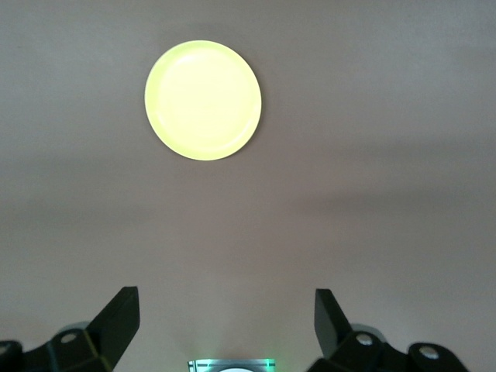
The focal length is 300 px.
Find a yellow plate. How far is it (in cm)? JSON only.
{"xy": [202, 100], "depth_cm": 48.9}
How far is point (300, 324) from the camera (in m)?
0.636
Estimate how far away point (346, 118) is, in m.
0.499
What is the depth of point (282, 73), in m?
0.478
